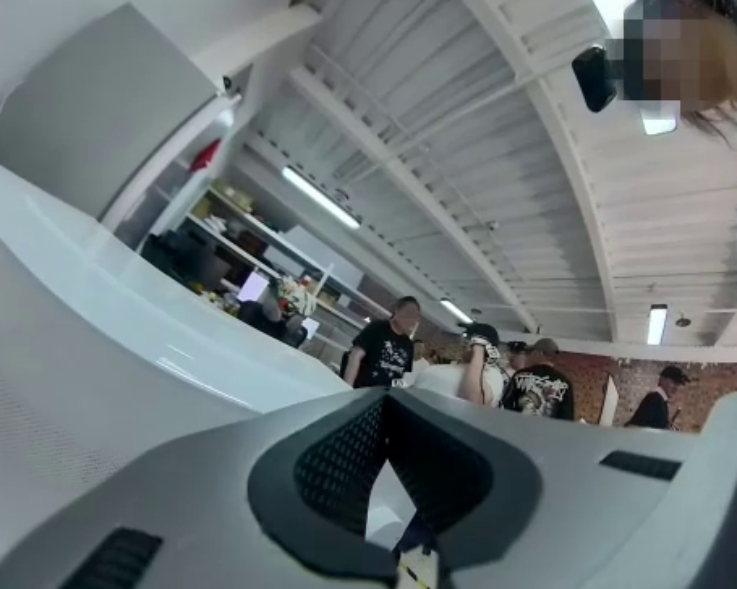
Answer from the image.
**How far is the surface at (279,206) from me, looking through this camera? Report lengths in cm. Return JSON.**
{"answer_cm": 375.6}

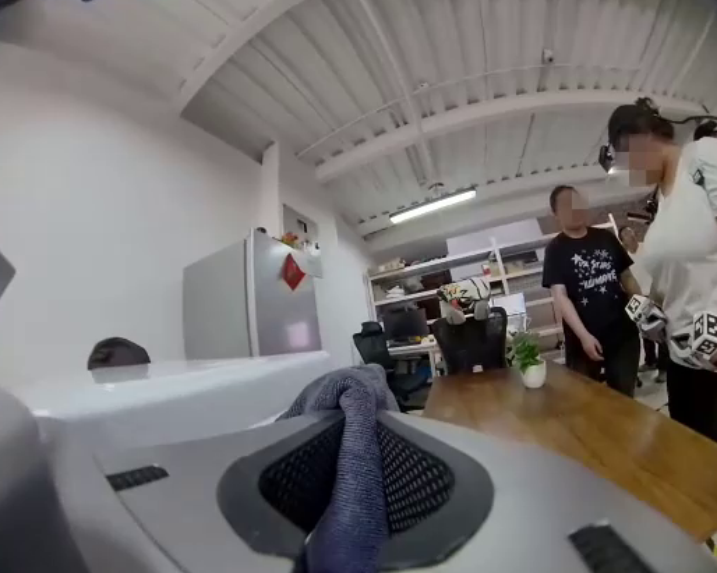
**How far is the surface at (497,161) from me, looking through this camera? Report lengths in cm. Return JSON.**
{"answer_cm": 236.6}

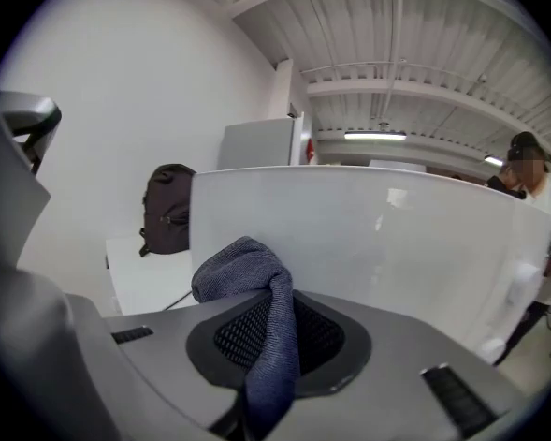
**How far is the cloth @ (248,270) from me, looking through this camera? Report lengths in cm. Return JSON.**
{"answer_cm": 10.6}

